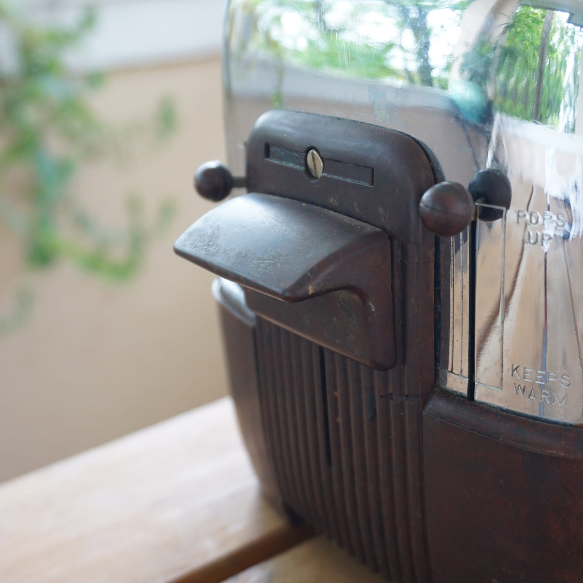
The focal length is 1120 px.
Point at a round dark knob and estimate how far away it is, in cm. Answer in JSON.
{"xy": [446, 209], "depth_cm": 35.0}
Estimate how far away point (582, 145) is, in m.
0.341
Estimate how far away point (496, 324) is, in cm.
36.9
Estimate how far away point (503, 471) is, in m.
0.378
